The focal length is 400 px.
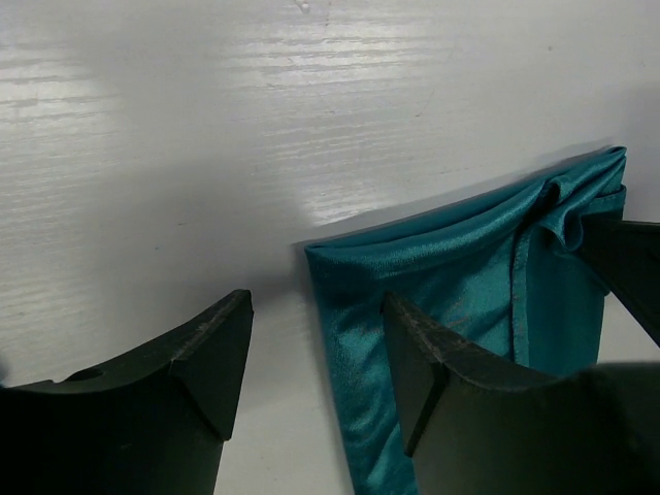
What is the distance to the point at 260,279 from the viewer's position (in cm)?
15.7

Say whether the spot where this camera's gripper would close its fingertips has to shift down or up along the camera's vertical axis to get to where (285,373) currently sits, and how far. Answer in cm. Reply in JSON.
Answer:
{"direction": "down", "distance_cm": 3.7}

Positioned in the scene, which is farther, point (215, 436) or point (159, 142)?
point (159, 142)

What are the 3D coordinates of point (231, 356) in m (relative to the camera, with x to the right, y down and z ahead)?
(-0.028, 0.028, 0.110)

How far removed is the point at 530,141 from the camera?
18.4 cm

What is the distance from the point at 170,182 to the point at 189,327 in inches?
2.11

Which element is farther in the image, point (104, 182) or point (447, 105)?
point (447, 105)

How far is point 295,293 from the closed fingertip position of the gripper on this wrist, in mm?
18

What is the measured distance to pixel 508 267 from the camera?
203 mm

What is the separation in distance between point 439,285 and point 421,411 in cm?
11.7

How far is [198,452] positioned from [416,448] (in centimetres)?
4.6

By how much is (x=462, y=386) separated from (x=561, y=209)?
0.16 metres

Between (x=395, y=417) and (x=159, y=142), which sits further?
(x=159, y=142)

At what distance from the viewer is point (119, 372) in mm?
74

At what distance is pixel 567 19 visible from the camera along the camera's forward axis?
0.551 feet

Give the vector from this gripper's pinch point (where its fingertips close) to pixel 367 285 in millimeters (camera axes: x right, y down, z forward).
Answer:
(20, -3, 19)

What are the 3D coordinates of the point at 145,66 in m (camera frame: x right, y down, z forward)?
(-0.055, -0.055, 0.118)

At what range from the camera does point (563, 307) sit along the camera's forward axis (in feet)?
0.74

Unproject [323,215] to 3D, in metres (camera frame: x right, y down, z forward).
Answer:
(-0.004, -0.015, 0.158)

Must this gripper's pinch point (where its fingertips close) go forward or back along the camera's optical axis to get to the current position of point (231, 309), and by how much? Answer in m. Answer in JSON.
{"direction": "back", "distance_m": 0.032}

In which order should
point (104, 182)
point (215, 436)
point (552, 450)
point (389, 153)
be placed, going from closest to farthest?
1. point (552, 450)
2. point (215, 436)
3. point (104, 182)
4. point (389, 153)

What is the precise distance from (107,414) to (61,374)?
0.380 ft

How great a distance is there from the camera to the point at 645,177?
0.23 metres

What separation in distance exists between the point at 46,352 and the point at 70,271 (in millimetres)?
31

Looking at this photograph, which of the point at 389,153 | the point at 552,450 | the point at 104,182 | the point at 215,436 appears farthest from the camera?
the point at 389,153

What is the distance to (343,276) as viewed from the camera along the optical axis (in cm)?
16.3

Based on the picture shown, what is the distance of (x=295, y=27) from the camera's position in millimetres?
130
